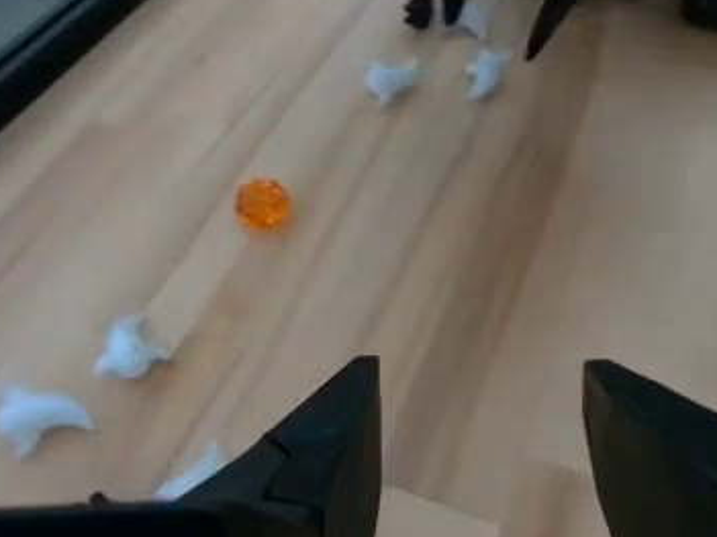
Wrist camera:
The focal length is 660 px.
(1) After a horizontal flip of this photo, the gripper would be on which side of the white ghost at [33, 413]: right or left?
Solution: left
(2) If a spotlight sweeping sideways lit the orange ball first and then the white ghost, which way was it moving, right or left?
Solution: left
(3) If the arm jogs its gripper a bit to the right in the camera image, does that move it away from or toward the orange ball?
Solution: away from
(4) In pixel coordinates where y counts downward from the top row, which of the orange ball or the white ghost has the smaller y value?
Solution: the orange ball
